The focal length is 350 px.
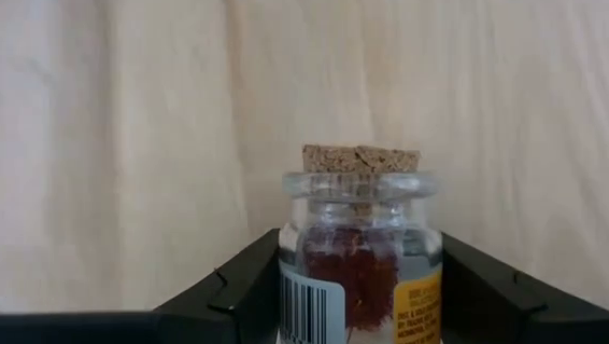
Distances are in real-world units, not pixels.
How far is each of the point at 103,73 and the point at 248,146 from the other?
65mm

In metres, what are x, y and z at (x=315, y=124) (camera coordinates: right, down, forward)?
(0.004, -0.017, 0.128)

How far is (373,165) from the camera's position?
0.078 metres

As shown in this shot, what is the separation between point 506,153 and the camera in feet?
0.392

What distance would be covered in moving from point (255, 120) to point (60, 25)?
0.296 feet

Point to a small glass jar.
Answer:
(360,277)

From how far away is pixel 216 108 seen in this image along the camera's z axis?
133 millimetres

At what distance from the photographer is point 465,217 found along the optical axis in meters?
0.118

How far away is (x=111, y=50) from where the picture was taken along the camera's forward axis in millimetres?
140

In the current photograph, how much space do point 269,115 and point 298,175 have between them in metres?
0.056

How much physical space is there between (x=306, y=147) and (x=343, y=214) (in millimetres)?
52

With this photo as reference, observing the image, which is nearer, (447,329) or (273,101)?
(447,329)

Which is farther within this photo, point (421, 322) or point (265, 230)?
point (265, 230)

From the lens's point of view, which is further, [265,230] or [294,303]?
[265,230]

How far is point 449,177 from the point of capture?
121 mm

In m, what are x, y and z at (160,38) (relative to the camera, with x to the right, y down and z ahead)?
(-0.056, -0.052, 0.139)

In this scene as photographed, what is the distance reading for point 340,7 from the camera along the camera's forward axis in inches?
5.21

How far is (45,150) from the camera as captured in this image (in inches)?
5.45
